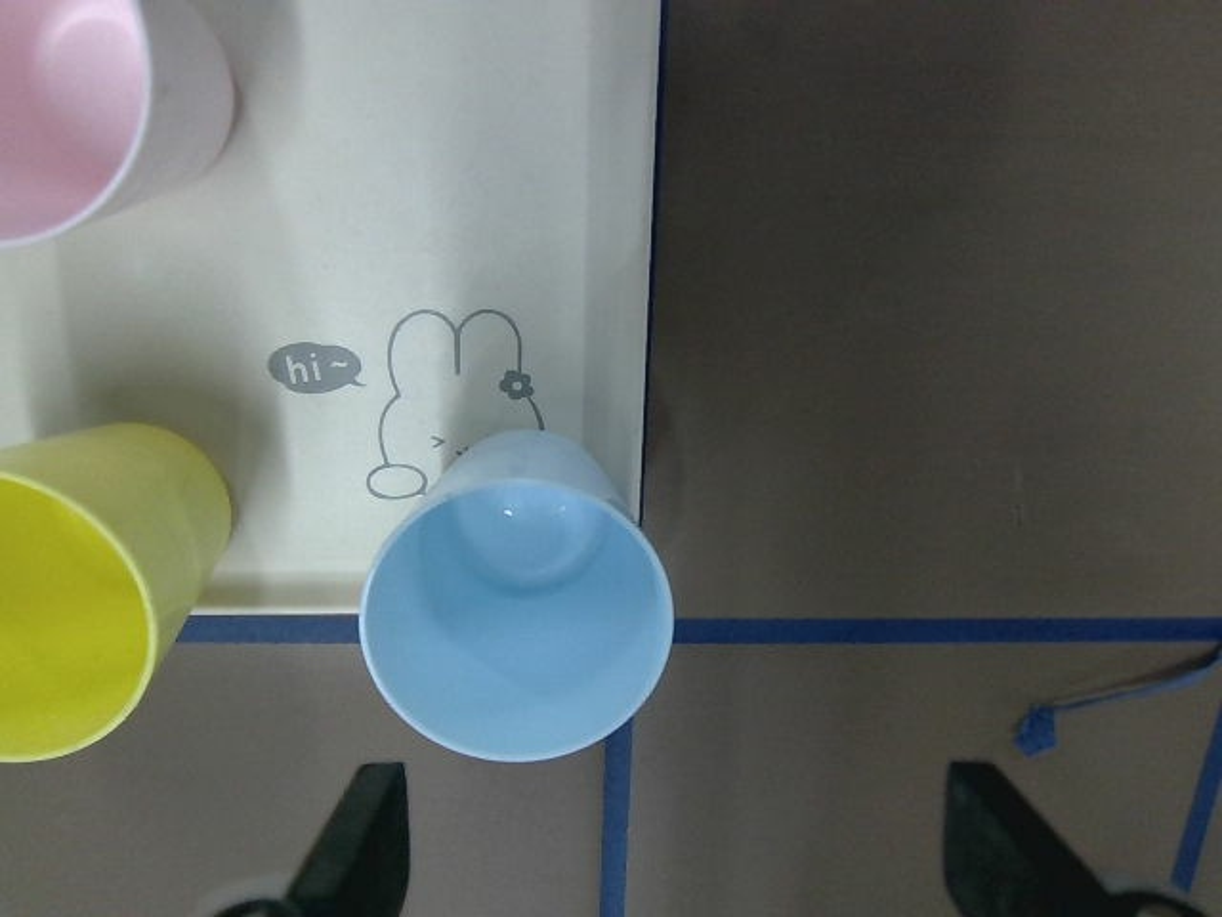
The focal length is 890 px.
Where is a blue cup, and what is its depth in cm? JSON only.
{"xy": [518, 602], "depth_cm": 28.8}
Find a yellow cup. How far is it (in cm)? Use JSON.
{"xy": [86, 595], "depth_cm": 26.2}
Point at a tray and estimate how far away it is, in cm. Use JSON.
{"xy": [480, 228], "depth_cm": 26.8}
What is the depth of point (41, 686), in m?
0.236
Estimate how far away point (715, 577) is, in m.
0.312
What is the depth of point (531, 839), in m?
0.339
